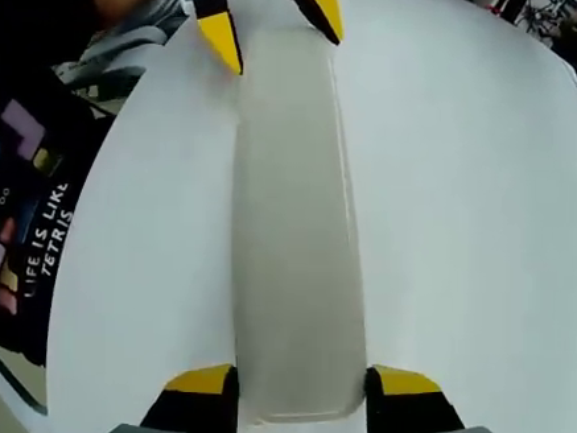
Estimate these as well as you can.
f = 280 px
ok so the spot at pixel (481, 173) and the spot at pixel (107, 318), which one is further away from the camera in this shot
Answer: The spot at pixel (481, 173).
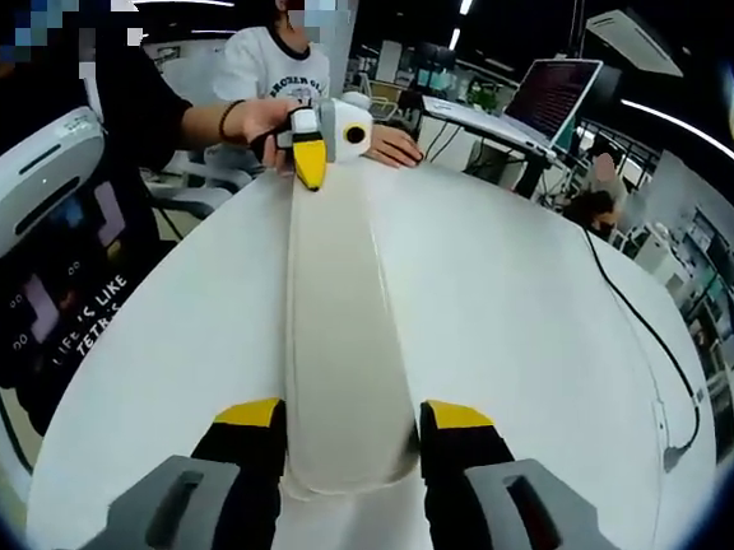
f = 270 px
ok so the spot at pixel (474, 65) and the spot at pixel (505, 113), which one is further away from the camera in this shot
Answer: The spot at pixel (474, 65).
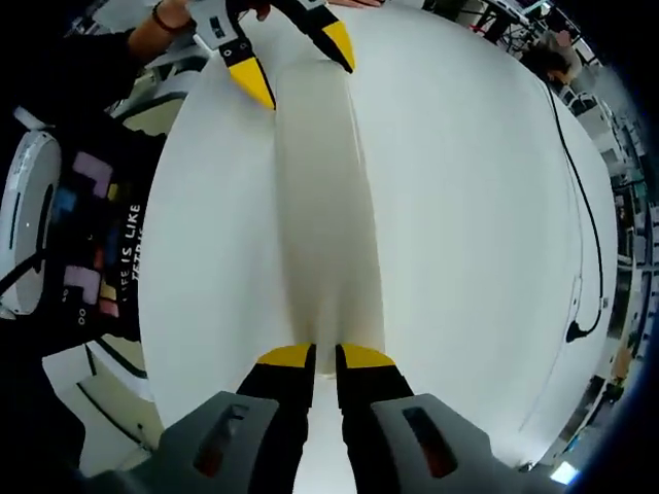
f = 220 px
ok so the spot at pixel (181, 244) and the spot at pixel (324, 197), which one is further away from the camera in this shot
Answer: The spot at pixel (181, 244).
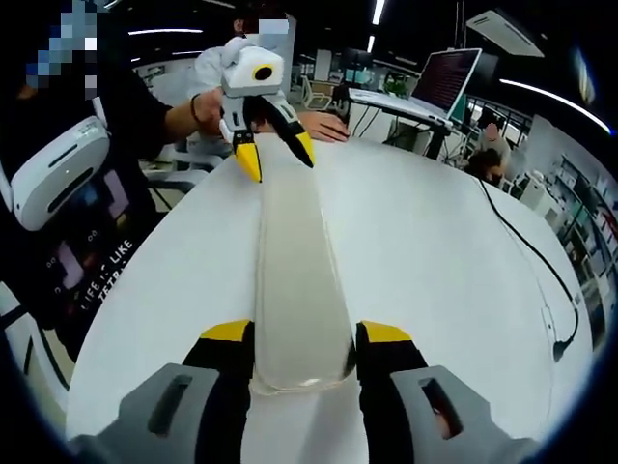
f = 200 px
ok so the spot at pixel (401, 237) and the spot at pixel (463, 333), which one is further away from the camera in this shot
Answer: The spot at pixel (401, 237).
